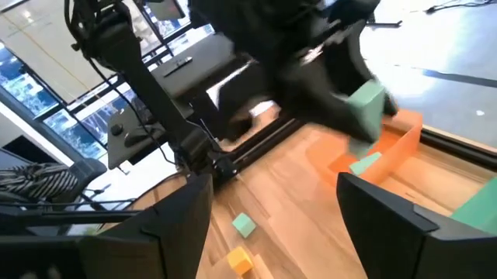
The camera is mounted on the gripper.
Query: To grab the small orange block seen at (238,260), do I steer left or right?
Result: Left.
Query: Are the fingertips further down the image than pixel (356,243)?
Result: No.
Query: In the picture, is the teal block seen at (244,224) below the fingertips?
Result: Yes.
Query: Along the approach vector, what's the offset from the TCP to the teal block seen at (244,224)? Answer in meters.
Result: 0.297 meters.
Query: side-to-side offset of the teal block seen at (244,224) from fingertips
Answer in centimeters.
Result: Left by 2.8 centimeters.
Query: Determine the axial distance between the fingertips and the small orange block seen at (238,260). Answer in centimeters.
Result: 22.8 centimeters.
